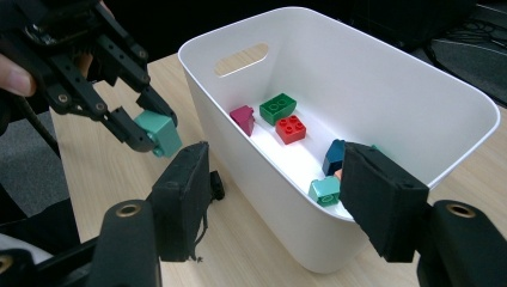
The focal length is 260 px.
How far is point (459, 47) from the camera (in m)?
1.651
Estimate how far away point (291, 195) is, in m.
0.172
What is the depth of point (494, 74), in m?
1.459
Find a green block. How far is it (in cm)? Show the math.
Location: (276, 109)
Opposite edges: (263, 117), (292, 99)
Size in pixels = √((292 − 263)² + (117 − 99)²) = 34 px
Physical size ≈ 5.2 cm
Distance from the camera = focal length × physical size ÷ size in pixels = 260 × 5.2 ÷ 34 = 39.8 cm
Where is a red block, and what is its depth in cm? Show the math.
Location: (291, 128)
Opposite edges: (278, 133), (303, 124)
Size in pixels = √((303 − 278)² + (133 − 124)²) = 27 px
Physical size ≈ 3.6 cm
Distance from the camera = focal length × physical size ÷ size in pixels = 260 × 3.6 ÷ 27 = 34.7 cm
